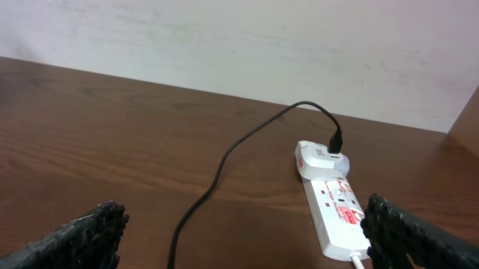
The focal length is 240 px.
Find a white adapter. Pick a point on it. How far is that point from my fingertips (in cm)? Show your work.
Where the fingertips would meet: pixel (236, 222), depth ≈ 9.5 cm
White adapter: pixel (323, 167), depth ≈ 33.6 cm
Forward = object depth - fingertip depth = 33.6 - 9.5 = 24.1 cm
Right of the fingertips ≈ 12.0 cm
Down from the fingertips ≈ 1.3 cm
Distance = √(forward² + right² + down²) = √(24.1² + 12.0² + 1.3²) = 27.0 cm
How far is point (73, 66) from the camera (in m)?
0.60
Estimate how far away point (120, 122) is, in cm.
43.5
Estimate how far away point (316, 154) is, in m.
0.34
